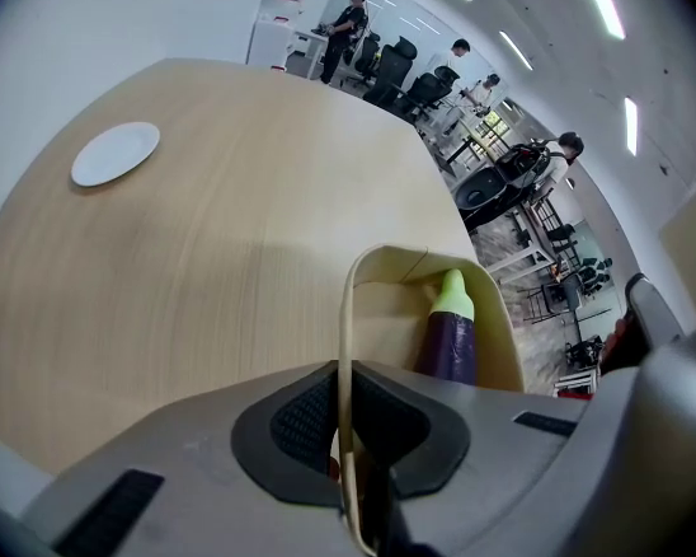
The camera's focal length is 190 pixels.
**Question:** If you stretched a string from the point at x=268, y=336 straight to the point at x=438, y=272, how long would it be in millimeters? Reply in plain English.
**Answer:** They're about 179 mm apart.

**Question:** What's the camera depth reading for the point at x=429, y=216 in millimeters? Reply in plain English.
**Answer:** The point at x=429, y=216 sits about 391 mm away.

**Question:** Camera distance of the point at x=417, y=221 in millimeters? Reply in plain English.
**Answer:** Somewhere near 359 mm.

